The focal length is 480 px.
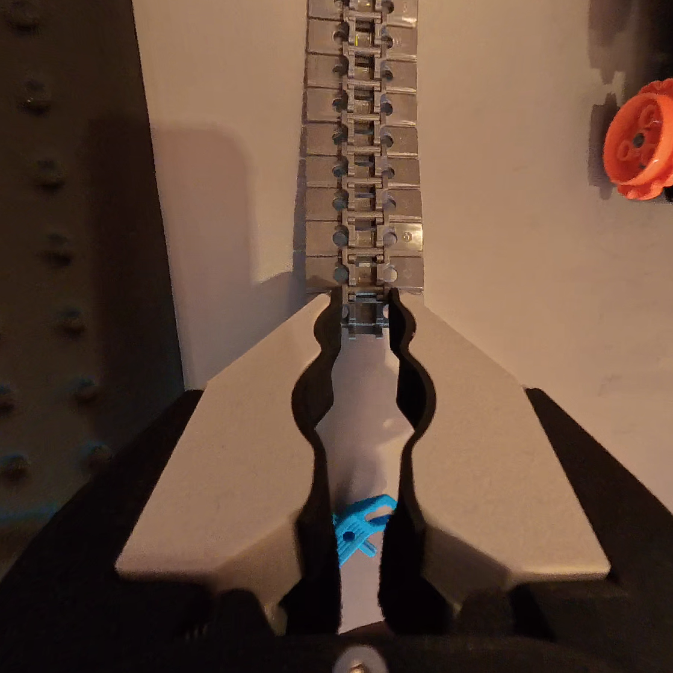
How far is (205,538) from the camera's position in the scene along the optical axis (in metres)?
0.068

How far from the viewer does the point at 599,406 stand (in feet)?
0.660

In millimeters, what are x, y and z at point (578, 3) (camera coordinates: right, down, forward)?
(94, -128, 183)

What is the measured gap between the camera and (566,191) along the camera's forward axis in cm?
19.0

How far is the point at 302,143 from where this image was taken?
17.4 cm

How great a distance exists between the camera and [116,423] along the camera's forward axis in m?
0.159

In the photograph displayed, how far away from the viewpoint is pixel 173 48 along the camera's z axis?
0.553 ft

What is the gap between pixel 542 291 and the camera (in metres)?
0.193

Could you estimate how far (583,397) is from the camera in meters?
0.200

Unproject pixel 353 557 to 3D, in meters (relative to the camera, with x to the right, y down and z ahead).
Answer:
(0.008, 0.089, 0.194)

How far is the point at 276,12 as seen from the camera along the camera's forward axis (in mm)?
171

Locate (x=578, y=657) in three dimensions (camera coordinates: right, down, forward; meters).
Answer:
(0.026, 0.034, 0.049)
